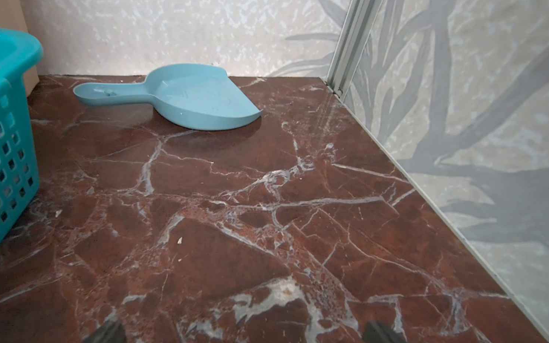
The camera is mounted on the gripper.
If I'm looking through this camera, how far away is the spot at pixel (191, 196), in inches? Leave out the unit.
8.7

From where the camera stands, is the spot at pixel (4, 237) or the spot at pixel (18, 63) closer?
spot at pixel (18, 63)

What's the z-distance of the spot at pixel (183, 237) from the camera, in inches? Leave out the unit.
7.5

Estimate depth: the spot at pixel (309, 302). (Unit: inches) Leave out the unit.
7.0

